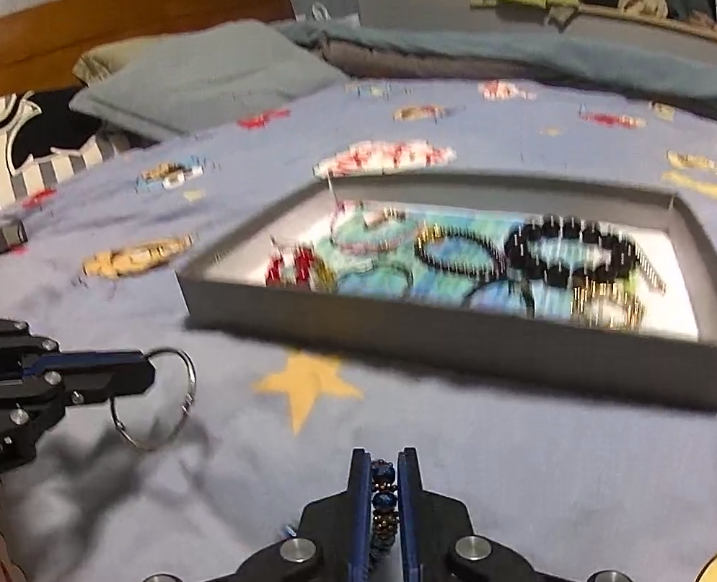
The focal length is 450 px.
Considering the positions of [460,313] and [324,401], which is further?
[324,401]

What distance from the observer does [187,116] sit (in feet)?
2.669

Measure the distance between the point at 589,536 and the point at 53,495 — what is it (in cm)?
24.8

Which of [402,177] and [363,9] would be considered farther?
[363,9]

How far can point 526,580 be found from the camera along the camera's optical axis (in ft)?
0.198

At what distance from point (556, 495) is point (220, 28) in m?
1.399

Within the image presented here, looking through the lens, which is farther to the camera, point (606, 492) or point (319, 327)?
point (319, 327)

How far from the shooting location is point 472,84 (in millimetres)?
983

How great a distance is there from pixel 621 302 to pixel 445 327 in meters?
0.110

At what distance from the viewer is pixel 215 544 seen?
0.156 metres

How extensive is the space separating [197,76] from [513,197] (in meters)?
0.889

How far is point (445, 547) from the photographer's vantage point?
0.075m

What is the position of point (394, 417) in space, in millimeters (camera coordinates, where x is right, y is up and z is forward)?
(15, -52, 177)

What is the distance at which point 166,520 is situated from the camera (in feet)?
0.544

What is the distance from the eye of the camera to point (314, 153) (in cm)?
57.0

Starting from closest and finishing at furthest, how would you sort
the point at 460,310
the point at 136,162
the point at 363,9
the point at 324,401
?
the point at 460,310 → the point at 324,401 → the point at 136,162 → the point at 363,9

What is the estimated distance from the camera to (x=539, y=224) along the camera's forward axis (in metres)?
0.286

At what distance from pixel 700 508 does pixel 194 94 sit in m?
1.028

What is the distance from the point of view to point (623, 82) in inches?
35.96

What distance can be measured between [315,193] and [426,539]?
0.333 metres

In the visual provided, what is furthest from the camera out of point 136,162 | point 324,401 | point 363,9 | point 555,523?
point 363,9

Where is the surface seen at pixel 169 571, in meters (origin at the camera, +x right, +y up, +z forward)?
(-0.082, -0.114, 0.147)

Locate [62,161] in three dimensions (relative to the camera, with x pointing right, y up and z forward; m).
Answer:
(-0.649, 0.310, 0.794)
